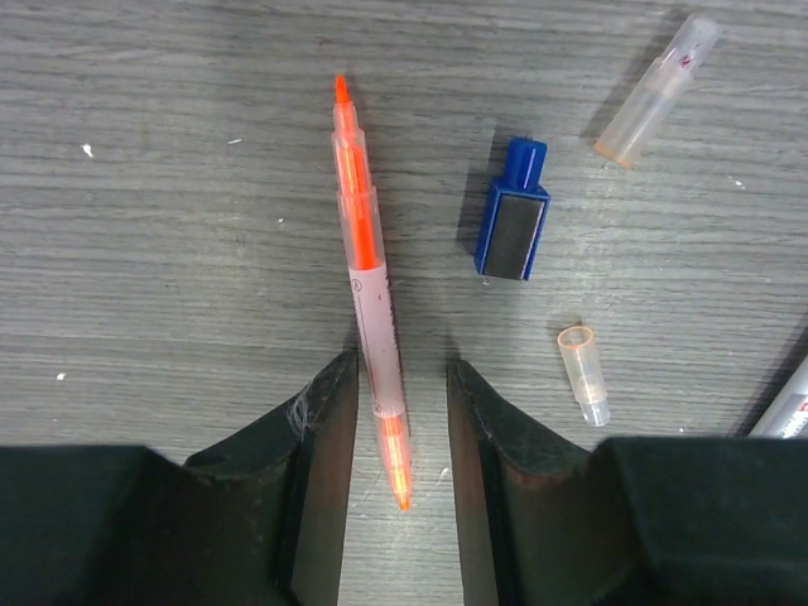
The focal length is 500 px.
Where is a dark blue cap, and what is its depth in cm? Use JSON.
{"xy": [525, 154], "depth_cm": 11.4}
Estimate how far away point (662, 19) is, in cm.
10.9
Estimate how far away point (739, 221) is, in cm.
13.1
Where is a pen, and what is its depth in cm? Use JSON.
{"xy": [357, 192], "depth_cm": 12.0}
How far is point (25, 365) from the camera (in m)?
0.149
